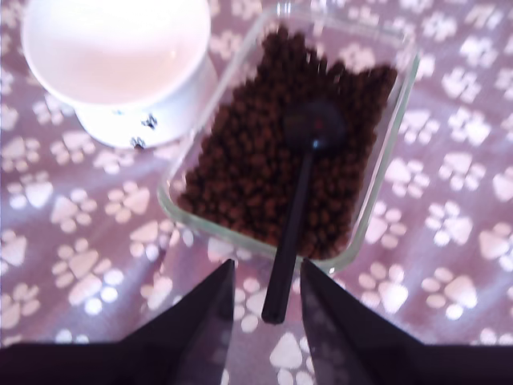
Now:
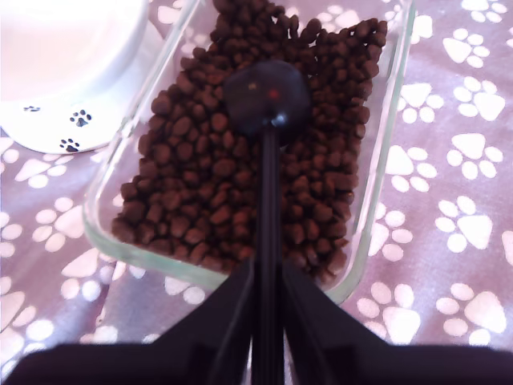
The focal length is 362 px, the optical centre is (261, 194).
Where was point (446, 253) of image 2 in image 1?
[432, 245]
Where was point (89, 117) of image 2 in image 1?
[155, 122]
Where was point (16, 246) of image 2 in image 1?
[91, 216]
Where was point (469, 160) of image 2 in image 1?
[457, 174]
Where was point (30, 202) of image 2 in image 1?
[104, 184]
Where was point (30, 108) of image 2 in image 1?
[118, 112]
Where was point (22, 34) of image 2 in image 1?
[109, 54]
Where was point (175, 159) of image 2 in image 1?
[226, 157]
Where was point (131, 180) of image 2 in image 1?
[193, 169]
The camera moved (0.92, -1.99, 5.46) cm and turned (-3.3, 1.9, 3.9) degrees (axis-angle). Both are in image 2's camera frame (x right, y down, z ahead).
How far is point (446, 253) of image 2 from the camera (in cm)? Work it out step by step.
In image 1: (432, 245)
Lens distortion: small
Without the rotation = (432, 245) rotated by (3.3, -1.9, -3.9) degrees = (419, 212)
Parallax in y = 212 - 253 = -41 px
Pixels from centre = 212 - 194 = 18 px
Depth = (focal length × move down - pixels from centre × move ahead) / parallax = (362 × (-1.99) - 18 × 5.46) / (-41) = (-720.38 - 98.28) / (-41) = -818.66 / (-41) = 20.0 cm
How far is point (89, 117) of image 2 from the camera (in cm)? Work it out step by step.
In image 1: (155, 122)
Lens distortion: small
Without the rotation = (155, 122) rotated by (3.3, -1.9, -3.9) degrees = (135, 107)
Parallax in x = 135 - 89 = 46 px
Pixels from centre = 135 - 261 = -126 px
Depth = (focal length × move right - pixels from centre × move ahead) / parallax = (362 × 0.92 - (-126) × 5.46) / 46 = (333.04 - (-687.96)) / 46 = 1021 / 46 = 22.2 cm
